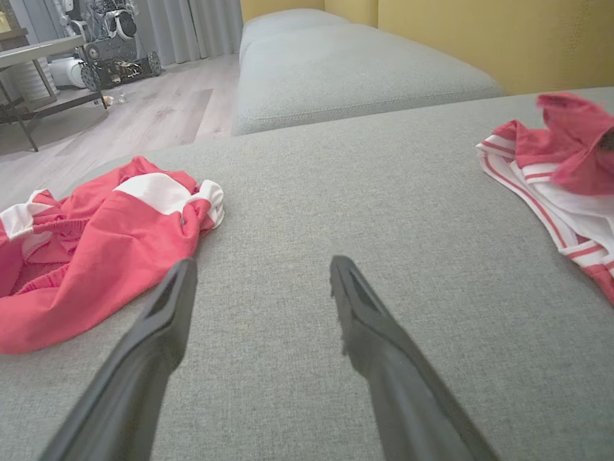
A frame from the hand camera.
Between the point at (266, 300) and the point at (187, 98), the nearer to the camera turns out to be the point at (266, 300).
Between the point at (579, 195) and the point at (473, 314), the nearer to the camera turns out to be the point at (473, 314).
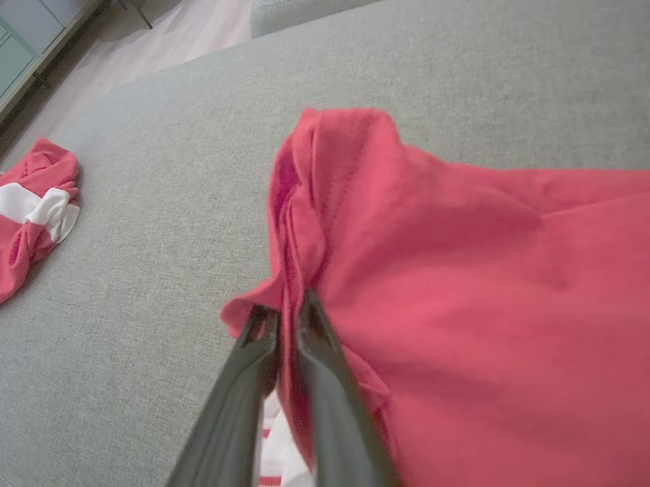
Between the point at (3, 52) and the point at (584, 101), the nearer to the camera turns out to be the point at (584, 101).
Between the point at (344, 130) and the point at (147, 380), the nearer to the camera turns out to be the point at (344, 130).
